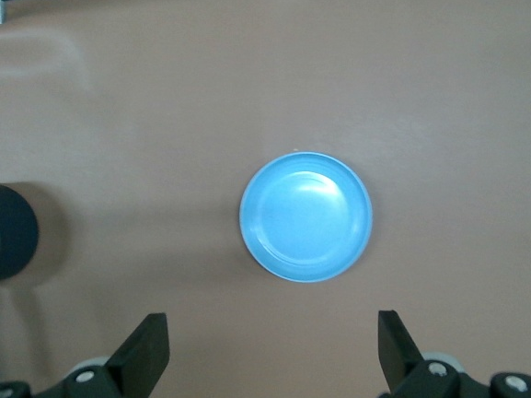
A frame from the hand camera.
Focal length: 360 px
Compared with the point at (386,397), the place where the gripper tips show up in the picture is higher.
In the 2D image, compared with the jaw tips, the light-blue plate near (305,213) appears higher.
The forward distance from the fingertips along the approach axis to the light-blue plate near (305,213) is 15.4 in.
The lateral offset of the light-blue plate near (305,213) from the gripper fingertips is 1.1 in to the right.
